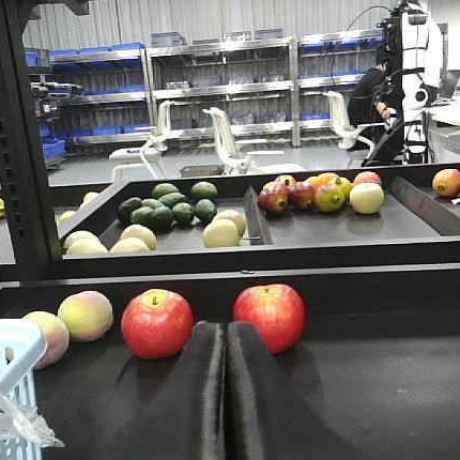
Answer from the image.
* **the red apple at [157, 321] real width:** 9.5 cm.
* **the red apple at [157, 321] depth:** 69.6 cm.
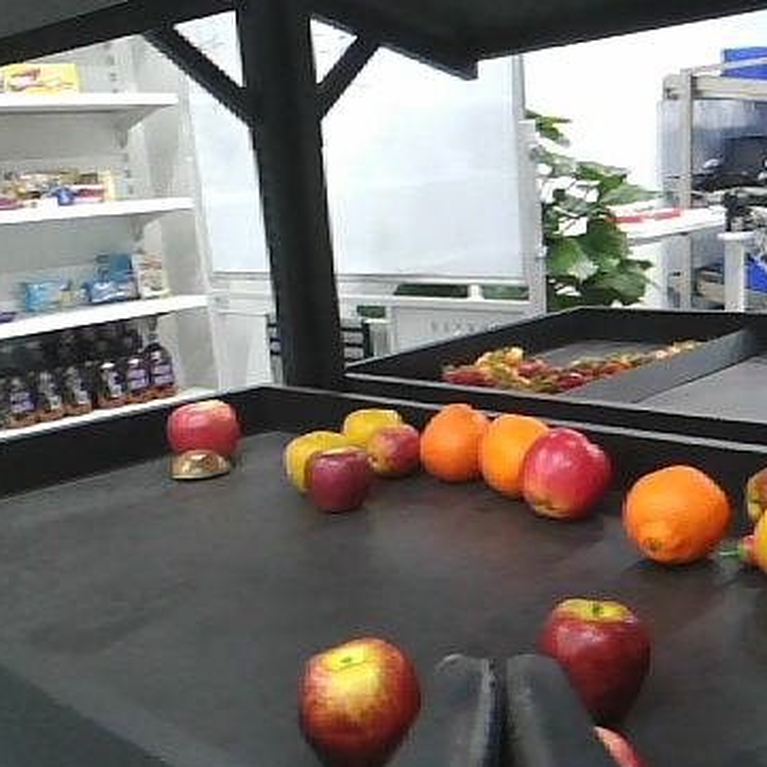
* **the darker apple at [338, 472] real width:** 7.5 cm.
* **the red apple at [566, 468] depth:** 109.3 cm.
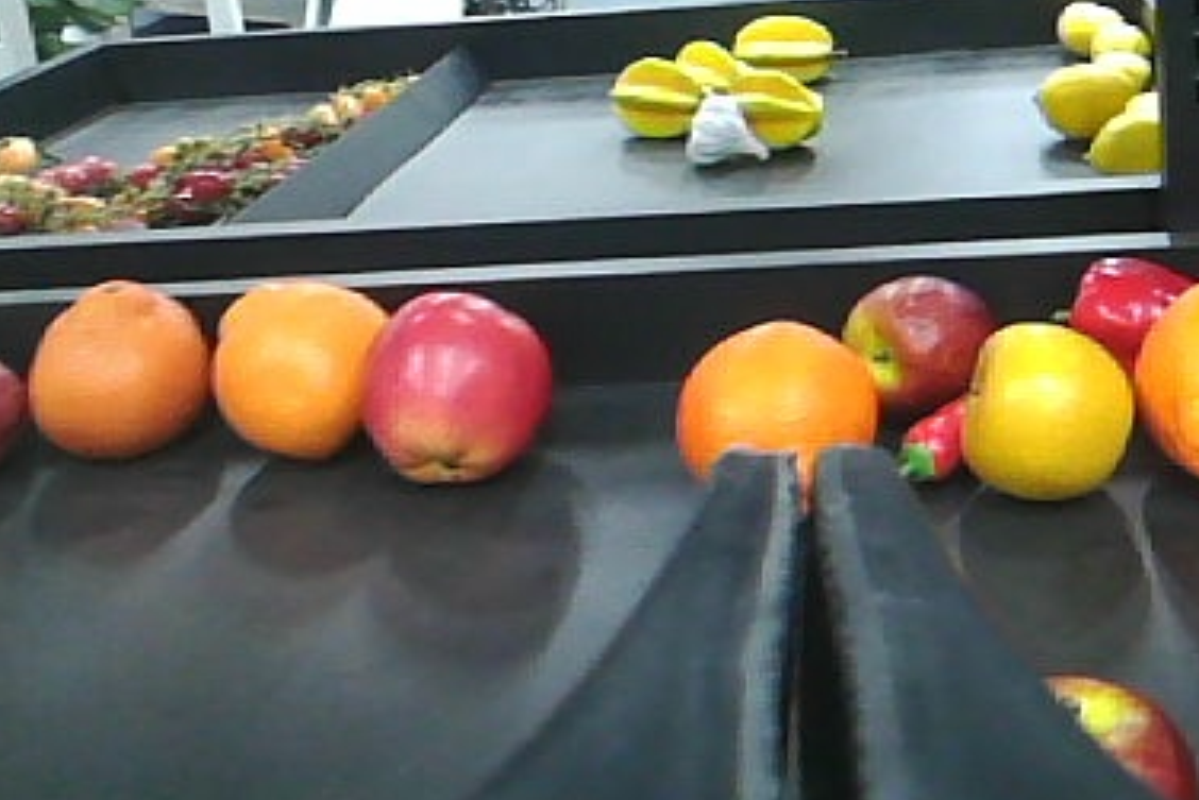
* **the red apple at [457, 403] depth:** 77.8 cm.
